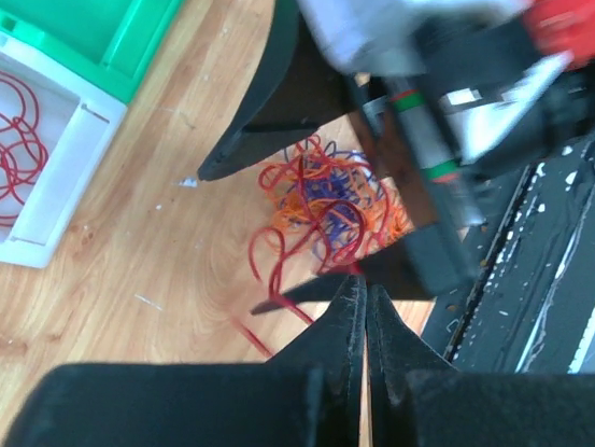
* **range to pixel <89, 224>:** 14.1in
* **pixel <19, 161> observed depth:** 13.7in
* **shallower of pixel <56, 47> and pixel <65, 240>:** Pixel <56, 47>
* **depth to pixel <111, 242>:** 14.2in
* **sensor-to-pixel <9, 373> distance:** 13.9in
